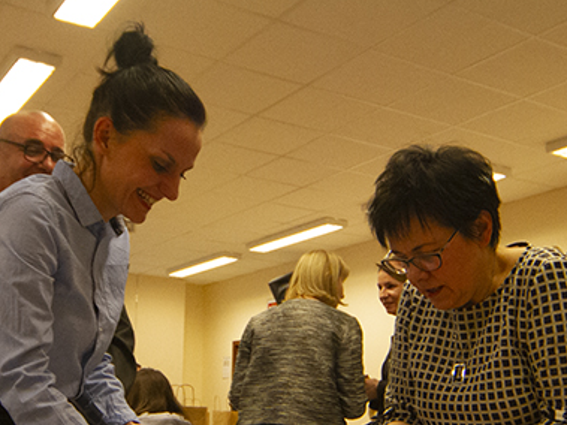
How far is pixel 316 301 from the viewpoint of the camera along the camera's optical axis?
3342 mm

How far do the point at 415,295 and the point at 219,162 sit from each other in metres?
5.21

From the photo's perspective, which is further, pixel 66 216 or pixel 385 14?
pixel 385 14

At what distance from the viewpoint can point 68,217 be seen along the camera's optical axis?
4.39 feet

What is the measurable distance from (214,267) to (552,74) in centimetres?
666

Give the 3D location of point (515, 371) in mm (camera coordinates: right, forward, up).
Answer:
(386, 1389, -266)

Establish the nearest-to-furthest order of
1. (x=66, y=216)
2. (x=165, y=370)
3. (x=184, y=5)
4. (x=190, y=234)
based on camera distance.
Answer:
(x=66, y=216) → (x=184, y=5) → (x=190, y=234) → (x=165, y=370)

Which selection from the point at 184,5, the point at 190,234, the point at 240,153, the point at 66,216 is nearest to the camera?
the point at 66,216

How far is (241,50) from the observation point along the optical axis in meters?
4.77

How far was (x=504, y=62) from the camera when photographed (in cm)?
494

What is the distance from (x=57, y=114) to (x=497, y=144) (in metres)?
3.18

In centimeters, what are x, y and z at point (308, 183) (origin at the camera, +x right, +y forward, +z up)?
(22, 728, 24)

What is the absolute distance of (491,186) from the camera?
1.46 meters

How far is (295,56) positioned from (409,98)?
3.08 ft

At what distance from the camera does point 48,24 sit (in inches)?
176

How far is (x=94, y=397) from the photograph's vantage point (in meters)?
1.57

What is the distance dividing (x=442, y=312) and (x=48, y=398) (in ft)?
2.46

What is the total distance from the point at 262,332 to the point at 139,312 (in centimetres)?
883

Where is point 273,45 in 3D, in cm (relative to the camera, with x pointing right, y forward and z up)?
(-6, 473, 91)

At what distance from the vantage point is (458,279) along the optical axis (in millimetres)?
1430

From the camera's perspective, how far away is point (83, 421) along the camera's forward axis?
1.19 metres

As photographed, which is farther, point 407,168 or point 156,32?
point 156,32
